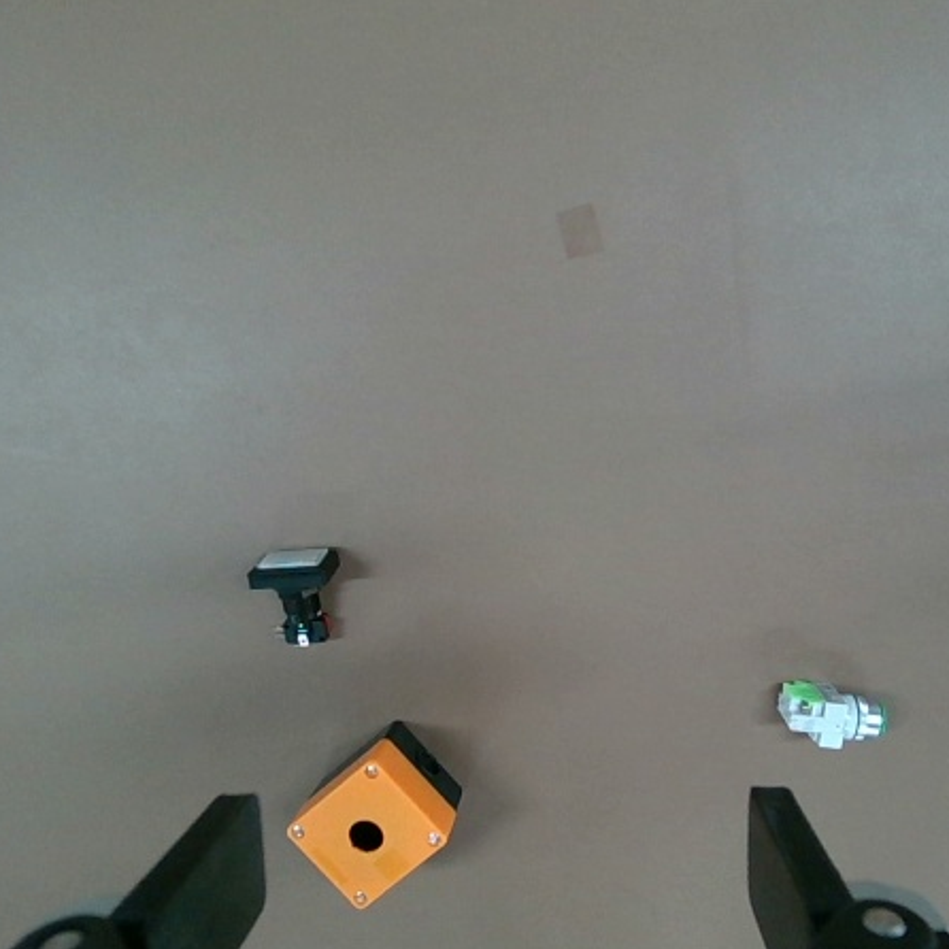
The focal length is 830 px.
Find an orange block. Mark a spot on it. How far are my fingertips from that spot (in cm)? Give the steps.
Where the fingertips would meet: at (510, 810), depth ≈ 16.4 cm
Orange block: at (381, 813), depth ≈ 49.8 cm
Ahead = object depth − fingertip depth = 49.8 − 16.4 = 33.4 cm
Right of the fingertips ≈ -9.9 cm
Down from the fingertips ≈ 12.9 cm
Straight-line distance = √(ahead² + right² + down²) = √(33.4² + (-9.9)² + 12.9²) = 37.1 cm
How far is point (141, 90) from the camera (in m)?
0.504
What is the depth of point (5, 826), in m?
0.586
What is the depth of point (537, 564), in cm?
54.0
